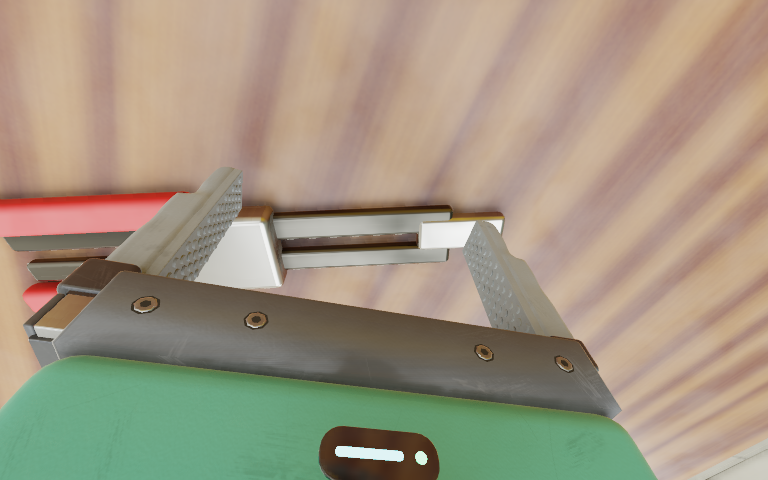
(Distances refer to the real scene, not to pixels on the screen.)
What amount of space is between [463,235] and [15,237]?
248 mm

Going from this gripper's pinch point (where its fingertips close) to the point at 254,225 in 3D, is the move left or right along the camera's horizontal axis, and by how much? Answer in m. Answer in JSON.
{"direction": "left", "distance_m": 0.057}

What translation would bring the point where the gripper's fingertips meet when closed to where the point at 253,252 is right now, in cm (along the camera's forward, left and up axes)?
(2.1, 6.1, -1.9)

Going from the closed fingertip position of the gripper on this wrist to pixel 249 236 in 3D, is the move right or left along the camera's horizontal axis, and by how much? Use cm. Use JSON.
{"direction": "left", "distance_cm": 6.1}

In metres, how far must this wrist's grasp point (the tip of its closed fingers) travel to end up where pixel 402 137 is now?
0.04

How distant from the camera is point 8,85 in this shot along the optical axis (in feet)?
0.50

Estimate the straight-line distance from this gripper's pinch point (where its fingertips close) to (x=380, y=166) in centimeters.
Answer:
3.2

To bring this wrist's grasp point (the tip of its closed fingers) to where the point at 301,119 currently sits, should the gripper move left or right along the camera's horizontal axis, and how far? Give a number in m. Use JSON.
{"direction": "left", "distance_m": 0.029}

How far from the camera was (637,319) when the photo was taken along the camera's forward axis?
25.3cm

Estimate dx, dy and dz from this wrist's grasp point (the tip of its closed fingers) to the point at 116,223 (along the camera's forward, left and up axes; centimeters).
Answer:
(1.3, 12.9, -0.4)

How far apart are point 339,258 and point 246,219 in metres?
0.06

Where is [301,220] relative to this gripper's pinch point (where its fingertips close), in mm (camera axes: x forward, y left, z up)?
(23, 35, -2)

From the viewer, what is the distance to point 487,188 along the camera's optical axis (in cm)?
18.9

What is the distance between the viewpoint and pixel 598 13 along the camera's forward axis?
0.475ft

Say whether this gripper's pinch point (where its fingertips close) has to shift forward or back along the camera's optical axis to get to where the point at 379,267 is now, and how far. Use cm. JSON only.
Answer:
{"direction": "forward", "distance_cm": 5.3}

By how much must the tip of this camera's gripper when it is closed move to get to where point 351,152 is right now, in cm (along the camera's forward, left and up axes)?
(1.1, 0.6, 3.2)

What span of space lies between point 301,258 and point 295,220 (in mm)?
26

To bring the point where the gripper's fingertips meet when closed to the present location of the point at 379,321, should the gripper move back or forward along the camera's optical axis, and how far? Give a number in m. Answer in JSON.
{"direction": "back", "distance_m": 0.087}

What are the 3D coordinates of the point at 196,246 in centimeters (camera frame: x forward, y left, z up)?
(11.0, 6.1, -0.2)

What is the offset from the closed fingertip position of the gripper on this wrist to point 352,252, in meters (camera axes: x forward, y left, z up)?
(0.036, 0.008, -0.020)
